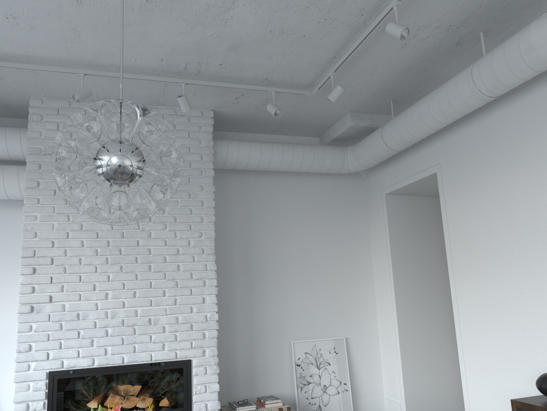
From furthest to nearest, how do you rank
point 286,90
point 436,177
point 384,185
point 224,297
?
1. point 384,185
2. point 224,297
3. point 436,177
4. point 286,90

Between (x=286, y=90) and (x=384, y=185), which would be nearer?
(x=286, y=90)

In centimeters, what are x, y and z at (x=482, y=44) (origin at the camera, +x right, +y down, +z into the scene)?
(157, -121, 355)

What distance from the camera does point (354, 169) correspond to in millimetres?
5284

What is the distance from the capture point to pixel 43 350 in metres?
3.89

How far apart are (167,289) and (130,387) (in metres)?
0.86

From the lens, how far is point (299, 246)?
5.38 meters

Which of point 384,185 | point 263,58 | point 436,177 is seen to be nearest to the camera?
point 263,58

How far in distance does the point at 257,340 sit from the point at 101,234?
6.45 feet

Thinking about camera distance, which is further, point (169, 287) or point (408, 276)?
point (408, 276)

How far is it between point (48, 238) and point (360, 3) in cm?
312

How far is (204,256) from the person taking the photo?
4.43 meters

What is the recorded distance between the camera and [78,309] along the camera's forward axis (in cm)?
402

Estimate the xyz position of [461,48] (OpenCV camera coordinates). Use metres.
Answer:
(1.51, -1.26, 3.81)

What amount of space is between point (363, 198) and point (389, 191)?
1.63 ft

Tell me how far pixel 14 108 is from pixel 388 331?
4467mm

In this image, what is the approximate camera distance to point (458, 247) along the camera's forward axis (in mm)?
4196

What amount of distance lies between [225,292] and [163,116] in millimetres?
1914

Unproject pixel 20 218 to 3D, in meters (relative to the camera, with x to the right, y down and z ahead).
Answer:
(-2.44, 0.12, 4.57)

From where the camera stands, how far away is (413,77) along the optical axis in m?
4.27

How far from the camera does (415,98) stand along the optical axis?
186 inches

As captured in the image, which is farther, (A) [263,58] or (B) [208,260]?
(B) [208,260]

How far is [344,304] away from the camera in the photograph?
5.40 meters
